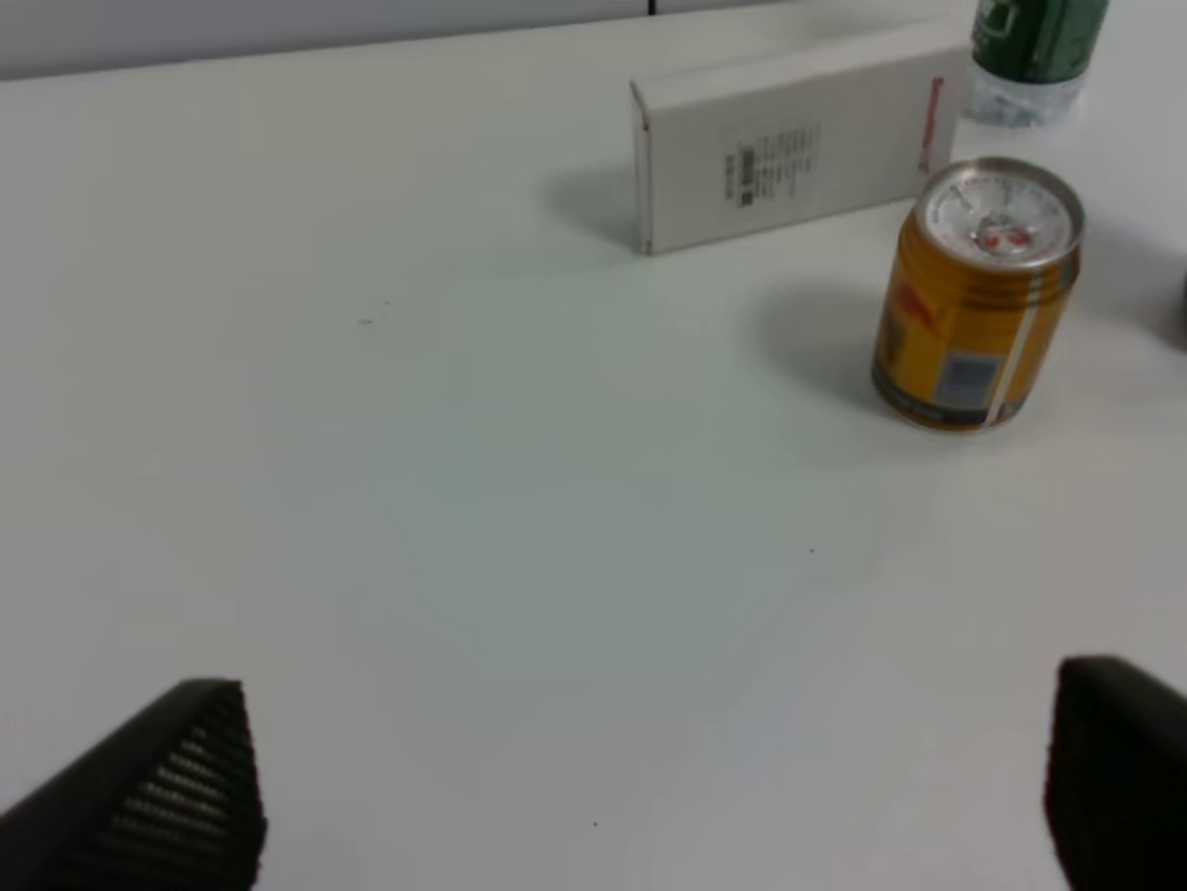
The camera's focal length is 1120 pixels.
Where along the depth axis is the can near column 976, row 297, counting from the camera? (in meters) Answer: Somewhere near 0.389 meters.
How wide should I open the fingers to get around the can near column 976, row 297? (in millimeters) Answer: About 60 millimeters.
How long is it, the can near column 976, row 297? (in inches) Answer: Looks like 4.0 inches.
